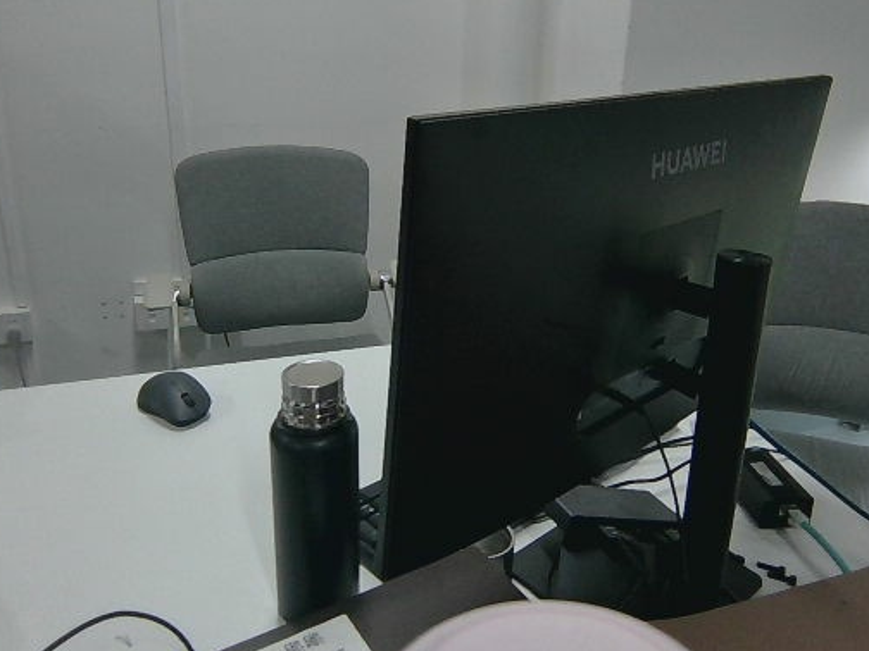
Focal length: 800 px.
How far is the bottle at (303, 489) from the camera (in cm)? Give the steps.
True span ≈ 6.5 cm
Edges: (273, 489), (356, 489)
Span in pixels = 356 - 273 = 83 px
Depth = focal length · true span / span in pixels = 800 · 6.5 / 83 = 62.7 cm
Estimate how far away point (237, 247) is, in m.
1.864
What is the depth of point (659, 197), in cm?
59.0
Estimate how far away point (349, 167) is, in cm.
187.8
